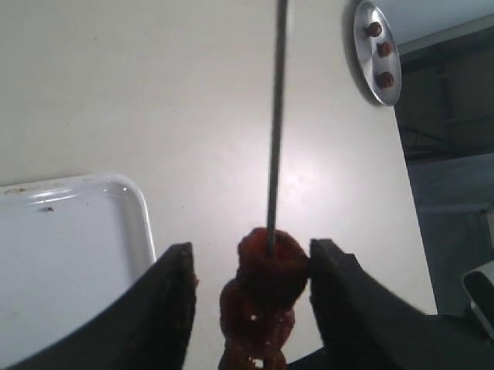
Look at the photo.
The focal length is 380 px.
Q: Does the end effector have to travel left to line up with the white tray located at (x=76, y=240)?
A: Yes
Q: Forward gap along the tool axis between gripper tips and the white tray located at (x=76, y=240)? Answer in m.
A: 0.135
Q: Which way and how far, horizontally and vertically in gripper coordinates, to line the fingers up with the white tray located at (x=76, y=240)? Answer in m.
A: 0.122 left and 0.072 down
